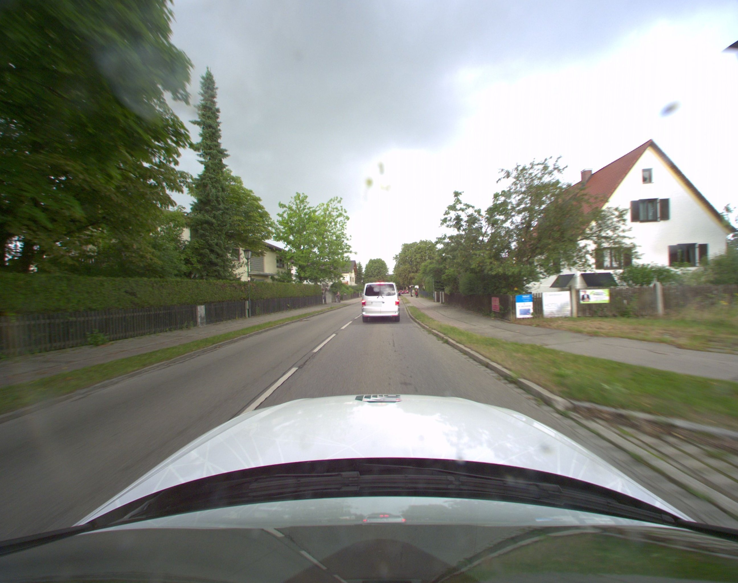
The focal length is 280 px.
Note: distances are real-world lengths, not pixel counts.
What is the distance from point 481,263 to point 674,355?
7440mm

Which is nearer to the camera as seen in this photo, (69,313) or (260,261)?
(69,313)

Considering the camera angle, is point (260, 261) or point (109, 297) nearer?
point (109, 297)

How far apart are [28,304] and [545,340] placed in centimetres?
1328

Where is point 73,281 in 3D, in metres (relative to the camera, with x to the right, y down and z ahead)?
(-8.80, -0.23, 8.09)

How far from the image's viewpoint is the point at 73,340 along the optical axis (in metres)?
8.07

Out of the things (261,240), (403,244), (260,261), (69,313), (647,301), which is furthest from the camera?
(403,244)

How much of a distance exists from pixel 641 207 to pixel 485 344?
56.4 feet

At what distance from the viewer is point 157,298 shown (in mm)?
10709

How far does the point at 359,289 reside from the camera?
6380 centimetres

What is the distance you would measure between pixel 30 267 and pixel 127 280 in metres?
2.32

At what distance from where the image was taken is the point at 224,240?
1730 cm

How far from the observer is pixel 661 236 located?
1621cm

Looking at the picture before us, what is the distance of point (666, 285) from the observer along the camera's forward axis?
33.8 feet

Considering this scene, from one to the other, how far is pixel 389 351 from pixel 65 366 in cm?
740

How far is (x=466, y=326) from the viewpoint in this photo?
10029mm

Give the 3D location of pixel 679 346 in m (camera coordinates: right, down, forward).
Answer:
(6.50, 1.19, 5.89)

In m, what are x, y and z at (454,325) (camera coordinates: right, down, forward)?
(2.83, 1.25, 9.75)

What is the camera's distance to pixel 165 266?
12.0 meters

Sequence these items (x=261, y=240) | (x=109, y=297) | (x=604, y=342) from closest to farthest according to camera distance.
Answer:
(x=604, y=342) → (x=109, y=297) → (x=261, y=240)

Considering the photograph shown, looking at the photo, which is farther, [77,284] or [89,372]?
[77,284]

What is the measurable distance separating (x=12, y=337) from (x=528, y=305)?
15.2m

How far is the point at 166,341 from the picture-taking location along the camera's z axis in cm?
945
